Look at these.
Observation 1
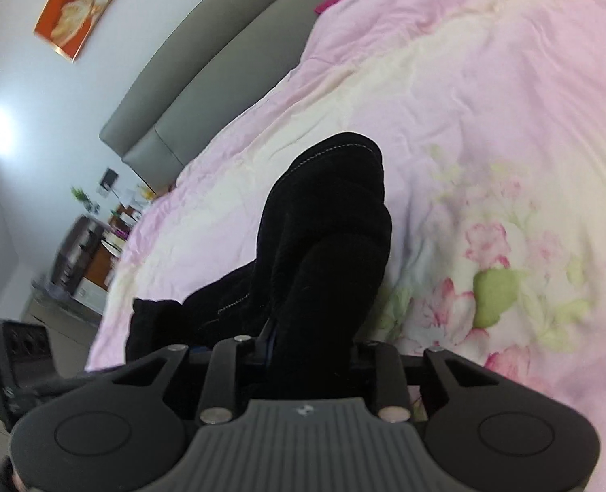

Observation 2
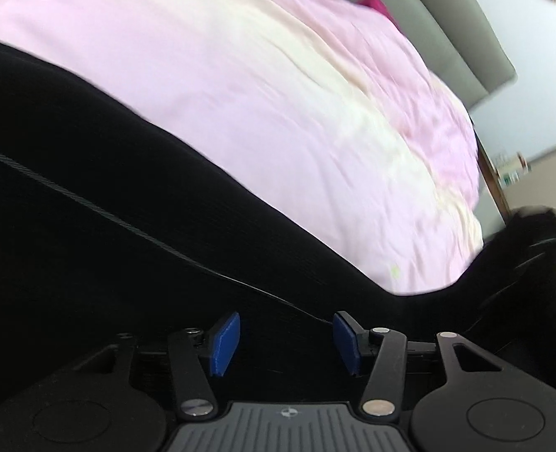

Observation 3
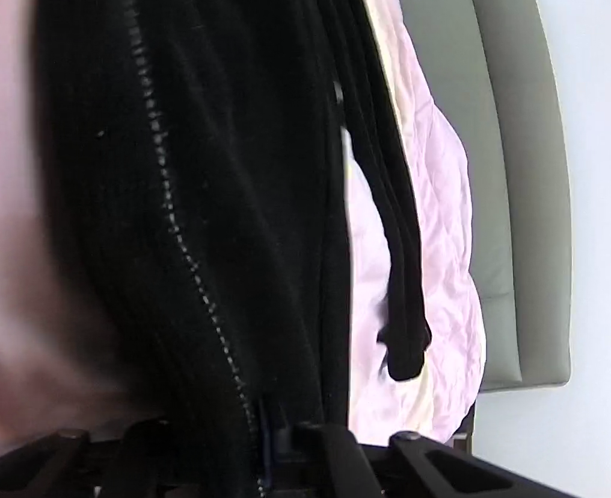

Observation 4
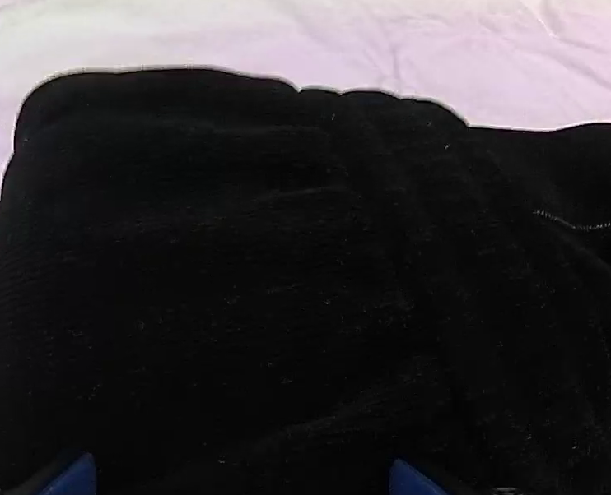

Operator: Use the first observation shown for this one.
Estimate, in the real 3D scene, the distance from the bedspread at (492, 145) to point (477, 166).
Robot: 2.7 cm
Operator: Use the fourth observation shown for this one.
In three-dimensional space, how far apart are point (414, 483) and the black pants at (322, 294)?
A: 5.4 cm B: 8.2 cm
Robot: A
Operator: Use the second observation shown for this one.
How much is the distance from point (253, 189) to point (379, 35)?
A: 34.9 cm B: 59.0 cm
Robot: B
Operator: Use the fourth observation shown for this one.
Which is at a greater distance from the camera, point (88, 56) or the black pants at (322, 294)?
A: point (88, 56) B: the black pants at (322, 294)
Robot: A
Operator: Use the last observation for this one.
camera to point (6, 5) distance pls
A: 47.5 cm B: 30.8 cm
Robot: A
